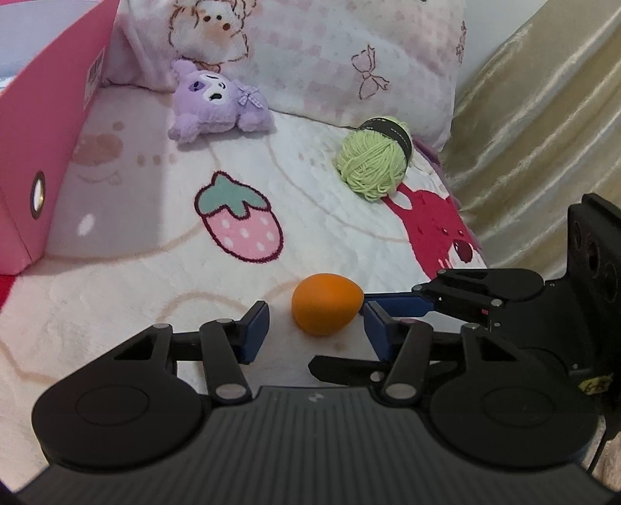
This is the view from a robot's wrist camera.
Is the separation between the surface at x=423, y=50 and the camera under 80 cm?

Yes

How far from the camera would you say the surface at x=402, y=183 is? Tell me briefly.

38.5 cm, roughly.

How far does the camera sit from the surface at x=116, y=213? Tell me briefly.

Close to 16.0 cm.

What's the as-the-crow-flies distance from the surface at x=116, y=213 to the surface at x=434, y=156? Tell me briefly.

Roughly 47.4 cm in a straight line.

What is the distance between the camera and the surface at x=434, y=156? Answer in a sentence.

The depth is 46.3 cm.

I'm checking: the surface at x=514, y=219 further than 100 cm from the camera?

No

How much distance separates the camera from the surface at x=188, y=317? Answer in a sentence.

It's 15.2 cm away.

